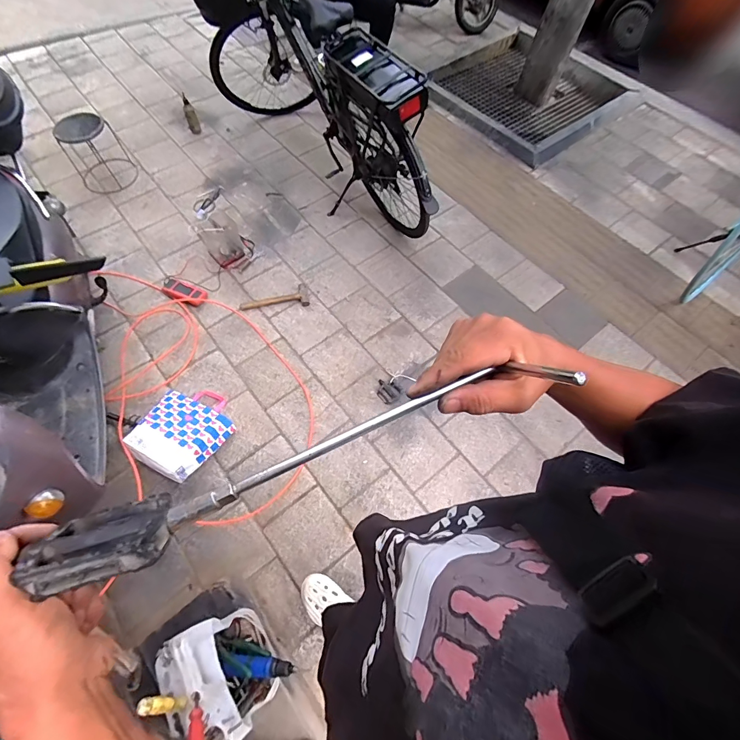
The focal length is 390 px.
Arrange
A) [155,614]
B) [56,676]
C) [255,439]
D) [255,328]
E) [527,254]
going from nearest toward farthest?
[56,676], [155,614], [255,439], [255,328], [527,254]

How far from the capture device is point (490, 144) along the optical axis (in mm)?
2165

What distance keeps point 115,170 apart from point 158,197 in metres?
0.261

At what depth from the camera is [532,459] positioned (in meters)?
1.495

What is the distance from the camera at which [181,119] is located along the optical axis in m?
2.210

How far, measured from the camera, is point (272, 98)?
226.2cm

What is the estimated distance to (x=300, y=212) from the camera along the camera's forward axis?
6.631 feet

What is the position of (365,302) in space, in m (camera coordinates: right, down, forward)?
(-0.019, -0.311, 1.796)

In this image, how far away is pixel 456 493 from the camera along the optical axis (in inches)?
55.99

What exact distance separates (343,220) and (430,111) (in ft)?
2.706

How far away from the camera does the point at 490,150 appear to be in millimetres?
2159

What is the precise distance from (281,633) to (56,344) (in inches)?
47.60

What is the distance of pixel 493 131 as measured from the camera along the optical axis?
7.020 feet

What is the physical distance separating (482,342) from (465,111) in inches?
97.18

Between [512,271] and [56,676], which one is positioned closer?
[56,676]

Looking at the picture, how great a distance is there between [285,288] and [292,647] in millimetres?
1402

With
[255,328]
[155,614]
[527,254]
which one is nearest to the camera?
[155,614]

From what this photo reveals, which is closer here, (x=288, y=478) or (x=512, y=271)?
(x=288, y=478)

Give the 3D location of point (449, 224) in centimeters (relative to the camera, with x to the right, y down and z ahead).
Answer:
(40.5, -74.0, 197.2)

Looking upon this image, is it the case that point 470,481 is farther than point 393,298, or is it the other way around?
point 393,298

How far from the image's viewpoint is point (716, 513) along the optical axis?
0.698 feet

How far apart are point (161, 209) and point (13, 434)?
158.1cm

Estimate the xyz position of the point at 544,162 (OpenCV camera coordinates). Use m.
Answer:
(0.974, -1.161, 2.172)
